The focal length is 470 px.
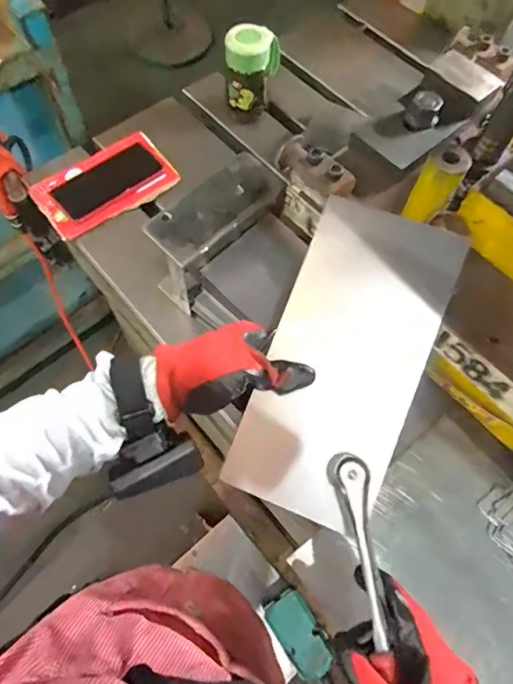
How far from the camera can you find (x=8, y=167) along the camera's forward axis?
0.709 meters

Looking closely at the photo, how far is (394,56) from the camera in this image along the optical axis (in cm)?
87.6

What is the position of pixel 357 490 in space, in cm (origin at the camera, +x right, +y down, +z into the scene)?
(7.5, 10.9, 34.2)

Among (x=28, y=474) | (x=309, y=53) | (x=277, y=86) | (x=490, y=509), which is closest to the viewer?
(x=28, y=474)

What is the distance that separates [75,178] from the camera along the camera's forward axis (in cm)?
71.1

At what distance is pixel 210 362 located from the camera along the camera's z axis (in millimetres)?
351

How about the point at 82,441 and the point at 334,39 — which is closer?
the point at 82,441

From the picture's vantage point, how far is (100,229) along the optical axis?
2.383 ft

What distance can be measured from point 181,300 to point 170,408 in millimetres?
290

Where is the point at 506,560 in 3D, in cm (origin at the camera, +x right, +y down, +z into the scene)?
(27.2, 23.8, 50.6)

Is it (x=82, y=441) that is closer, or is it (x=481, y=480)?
(x=82, y=441)

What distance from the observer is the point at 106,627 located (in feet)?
1.395

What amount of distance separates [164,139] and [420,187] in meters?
0.478

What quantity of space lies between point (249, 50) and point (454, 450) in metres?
0.625

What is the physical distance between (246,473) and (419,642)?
0.533 ft

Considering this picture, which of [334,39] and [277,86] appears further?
[334,39]

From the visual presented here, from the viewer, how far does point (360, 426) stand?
373 millimetres

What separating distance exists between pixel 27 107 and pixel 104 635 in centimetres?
96.6

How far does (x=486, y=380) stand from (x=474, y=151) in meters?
0.258

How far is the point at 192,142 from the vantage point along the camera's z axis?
0.798 metres

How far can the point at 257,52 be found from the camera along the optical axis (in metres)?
0.686

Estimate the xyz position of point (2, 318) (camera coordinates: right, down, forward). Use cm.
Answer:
(-73.9, -6.8, 135.6)

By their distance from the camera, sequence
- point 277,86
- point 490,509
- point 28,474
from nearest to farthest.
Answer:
point 28,474
point 490,509
point 277,86
